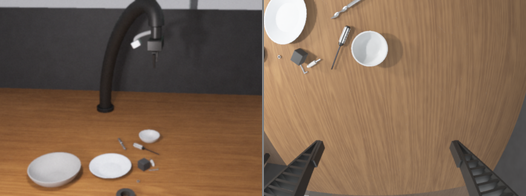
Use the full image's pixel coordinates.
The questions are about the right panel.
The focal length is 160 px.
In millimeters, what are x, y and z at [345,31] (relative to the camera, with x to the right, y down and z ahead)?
(-118, -165, 344)

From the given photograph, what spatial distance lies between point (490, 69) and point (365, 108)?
16.04 inches

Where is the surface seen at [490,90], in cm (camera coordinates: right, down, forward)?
(31.3, -2.9, 44.3)

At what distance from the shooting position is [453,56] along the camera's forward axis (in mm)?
395

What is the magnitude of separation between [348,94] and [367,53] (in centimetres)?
13.4

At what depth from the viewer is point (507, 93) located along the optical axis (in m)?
0.451

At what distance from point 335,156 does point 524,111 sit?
0.782m

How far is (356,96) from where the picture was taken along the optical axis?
1.455 feet

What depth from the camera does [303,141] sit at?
20.75 inches

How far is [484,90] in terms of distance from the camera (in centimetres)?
44.4

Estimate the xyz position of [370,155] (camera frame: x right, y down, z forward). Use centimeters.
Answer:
(-9.4, 22.0, 56.0)

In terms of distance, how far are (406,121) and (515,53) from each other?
0.436 meters

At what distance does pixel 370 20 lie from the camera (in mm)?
347

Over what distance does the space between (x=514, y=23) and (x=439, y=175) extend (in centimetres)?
68.7

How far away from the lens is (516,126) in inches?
20.11

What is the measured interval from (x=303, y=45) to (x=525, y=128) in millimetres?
818

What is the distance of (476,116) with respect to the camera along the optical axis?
49.0 centimetres

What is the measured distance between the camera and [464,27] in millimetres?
357
